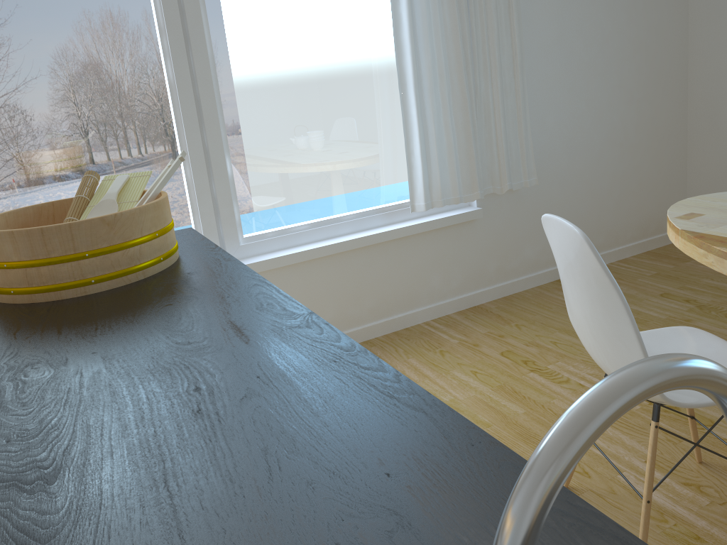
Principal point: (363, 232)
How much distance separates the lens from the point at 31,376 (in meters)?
0.82

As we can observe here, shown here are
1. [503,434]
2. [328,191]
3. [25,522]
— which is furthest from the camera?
[328,191]

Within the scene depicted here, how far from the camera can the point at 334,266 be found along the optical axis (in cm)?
303

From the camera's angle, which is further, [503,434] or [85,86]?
[85,86]

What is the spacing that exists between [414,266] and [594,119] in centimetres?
143

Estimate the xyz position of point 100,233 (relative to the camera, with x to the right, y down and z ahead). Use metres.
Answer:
(-0.48, 0.00, 1.15)

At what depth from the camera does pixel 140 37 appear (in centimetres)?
256

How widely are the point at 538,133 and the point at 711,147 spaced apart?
1.29 m

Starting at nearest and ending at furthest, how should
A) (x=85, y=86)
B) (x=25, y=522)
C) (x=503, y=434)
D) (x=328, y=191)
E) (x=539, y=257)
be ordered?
1. (x=25, y=522)
2. (x=503, y=434)
3. (x=85, y=86)
4. (x=328, y=191)
5. (x=539, y=257)

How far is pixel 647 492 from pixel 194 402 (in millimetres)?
1282

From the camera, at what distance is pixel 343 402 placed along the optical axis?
2.17 ft

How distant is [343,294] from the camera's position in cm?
307

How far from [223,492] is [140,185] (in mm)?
1046

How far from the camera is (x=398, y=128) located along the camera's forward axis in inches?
125

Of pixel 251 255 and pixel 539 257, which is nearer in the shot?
pixel 251 255

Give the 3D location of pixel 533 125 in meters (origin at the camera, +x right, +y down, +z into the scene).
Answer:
(0.93, -0.59, 3.45)

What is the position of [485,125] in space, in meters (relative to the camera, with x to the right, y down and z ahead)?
(0.63, -0.55, 3.21)

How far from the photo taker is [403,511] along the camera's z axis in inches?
19.1

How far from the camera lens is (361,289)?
312 centimetres

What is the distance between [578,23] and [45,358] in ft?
11.0

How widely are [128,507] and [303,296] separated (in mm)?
2451

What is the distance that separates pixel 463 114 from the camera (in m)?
3.09

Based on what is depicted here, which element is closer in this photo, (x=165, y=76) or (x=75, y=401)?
(x=75, y=401)
